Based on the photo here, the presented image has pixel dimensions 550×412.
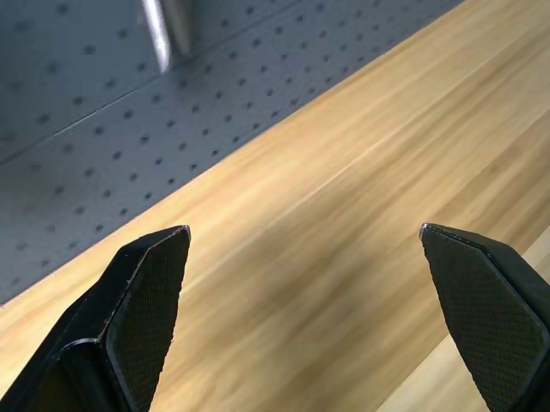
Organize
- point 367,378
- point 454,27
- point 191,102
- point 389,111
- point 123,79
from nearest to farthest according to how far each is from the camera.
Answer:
point 367,378, point 123,79, point 191,102, point 389,111, point 454,27

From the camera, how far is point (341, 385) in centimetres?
19.3

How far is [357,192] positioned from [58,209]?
0.242 metres

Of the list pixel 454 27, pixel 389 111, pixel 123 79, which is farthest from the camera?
pixel 454 27

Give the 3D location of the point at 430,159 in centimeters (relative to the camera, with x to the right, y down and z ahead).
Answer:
(13.2, -4.0, 28.1)

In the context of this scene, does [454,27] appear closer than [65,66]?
No

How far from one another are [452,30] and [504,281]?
43.1 centimetres

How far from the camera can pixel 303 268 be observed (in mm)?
244

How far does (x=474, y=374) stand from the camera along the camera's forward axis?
3.04 inches

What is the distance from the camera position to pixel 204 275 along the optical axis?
0.851ft

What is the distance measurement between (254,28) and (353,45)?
131 mm

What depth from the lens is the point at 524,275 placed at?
0.069m

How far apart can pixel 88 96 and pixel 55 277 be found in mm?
164

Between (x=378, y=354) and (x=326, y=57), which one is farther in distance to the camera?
(x=326, y=57)

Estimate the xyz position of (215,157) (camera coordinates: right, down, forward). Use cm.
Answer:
(-5.6, -4.9, 33.5)

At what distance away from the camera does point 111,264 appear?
7.5cm

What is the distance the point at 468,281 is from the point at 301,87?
0.305 meters

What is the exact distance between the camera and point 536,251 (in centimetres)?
21.4

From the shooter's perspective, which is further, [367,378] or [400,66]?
[400,66]

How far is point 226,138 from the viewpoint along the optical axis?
1.080 ft

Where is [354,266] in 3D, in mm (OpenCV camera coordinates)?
(57, 42, 236)

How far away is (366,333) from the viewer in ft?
0.680

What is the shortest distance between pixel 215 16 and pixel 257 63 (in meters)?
0.058
